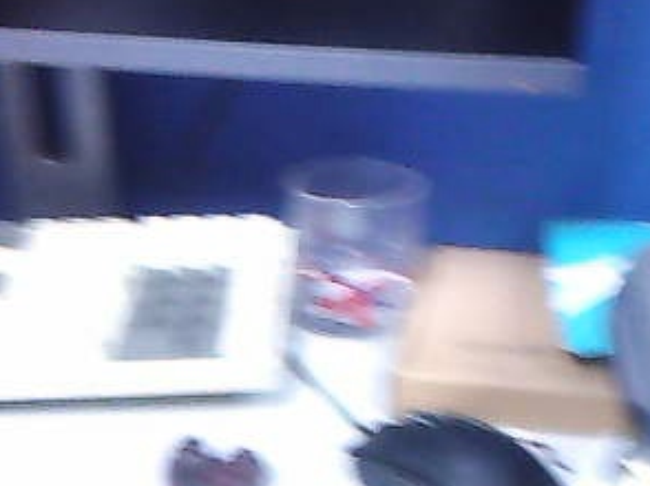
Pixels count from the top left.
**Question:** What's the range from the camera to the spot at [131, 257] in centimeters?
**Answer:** ~59.6 centimeters.

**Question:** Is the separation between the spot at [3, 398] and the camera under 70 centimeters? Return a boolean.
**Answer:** True

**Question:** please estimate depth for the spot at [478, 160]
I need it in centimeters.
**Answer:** ~63.7 centimeters.

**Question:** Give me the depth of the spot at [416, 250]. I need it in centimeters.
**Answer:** ~61.3 centimeters.

